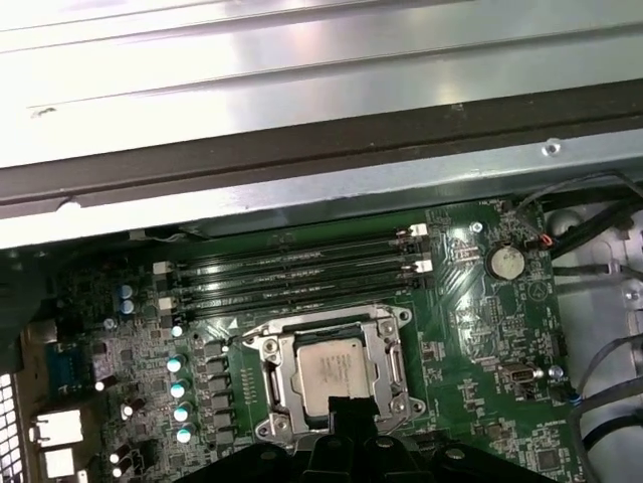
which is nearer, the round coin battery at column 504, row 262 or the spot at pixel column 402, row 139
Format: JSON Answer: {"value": "spot at pixel column 402, row 139"}
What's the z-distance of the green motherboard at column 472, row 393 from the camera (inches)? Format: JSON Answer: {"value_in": 9.5}
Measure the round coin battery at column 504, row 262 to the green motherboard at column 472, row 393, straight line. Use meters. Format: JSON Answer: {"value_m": 0.082}
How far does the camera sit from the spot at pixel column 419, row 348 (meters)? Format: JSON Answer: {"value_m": 0.241}
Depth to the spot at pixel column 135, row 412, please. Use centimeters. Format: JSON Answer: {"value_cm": 23.6}
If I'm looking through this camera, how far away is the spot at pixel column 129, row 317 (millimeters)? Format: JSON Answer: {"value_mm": 239}
